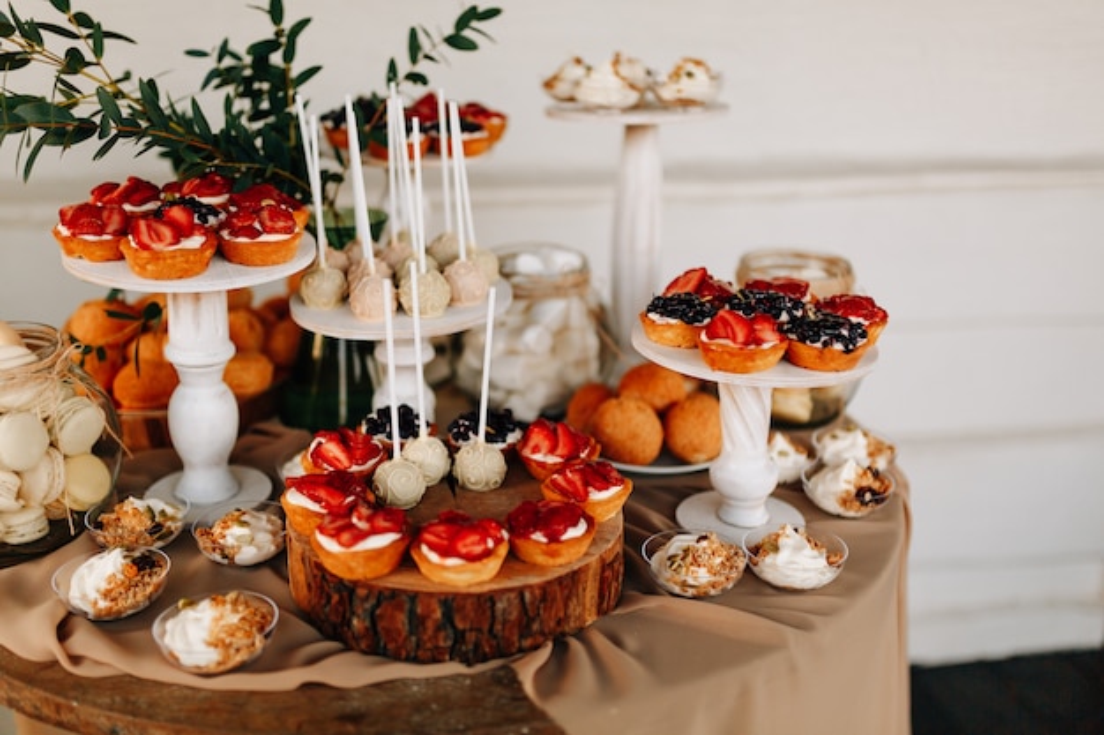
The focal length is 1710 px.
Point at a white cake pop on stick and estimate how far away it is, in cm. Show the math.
Location: (395, 469)
Edges: (387, 282), (401, 506)
Span in pixels = √((401 − 387)² + (506 − 282)²) = 224 px
Actual span ≈ 16.9 cm
Depth = focal length × actual span ÷ span in pixels = 1710 × 16.9 ÷ 224 = 129.0 cm
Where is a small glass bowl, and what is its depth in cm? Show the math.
Location: (223, 635)
Edges: (157, 645), (277, 621)
Span in pixels = √((277 − 157)² + (645 − 621)²) = 122 px
Actual span ≈ 8.7 cm
Depth = focal length × actual span ÷ span in pixels = 1710 × 8.7 ÷ 122 = 121.9 cm
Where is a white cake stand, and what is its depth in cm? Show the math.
Location: (200, 372)
Edges: (189, 281), (214, 503)
Span in pixels = √((214 − 189)² + (503 − 281)²) = 223 px
Actual span ≈ 18.7 cm
Depth = focal length × actual span ÷ span in pixels = 1710 × 18.7 ÷ 223 = 143.4 cm
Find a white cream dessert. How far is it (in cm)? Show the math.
Location: (217, 631)
Edges: (163, 645), (274, 617)
Span in pixels = √((274 − 163)² + (645 − 617)²) = 114 px
Actual span ≈ 8.1 cm
Depth = focal length × actual span ÷ span in pixels = 1710 × 8.1 ÷ 114 = 121.5 cm
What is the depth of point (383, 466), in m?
1.291
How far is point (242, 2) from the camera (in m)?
2.003
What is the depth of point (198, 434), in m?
1.434
